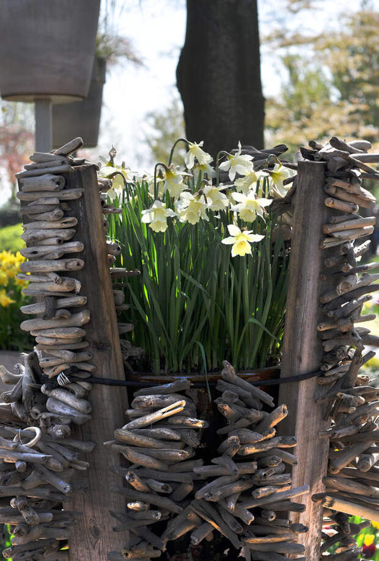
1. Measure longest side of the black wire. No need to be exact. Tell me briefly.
Estimated 2 feet.
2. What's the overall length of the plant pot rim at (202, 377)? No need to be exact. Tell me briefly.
around 1 foot
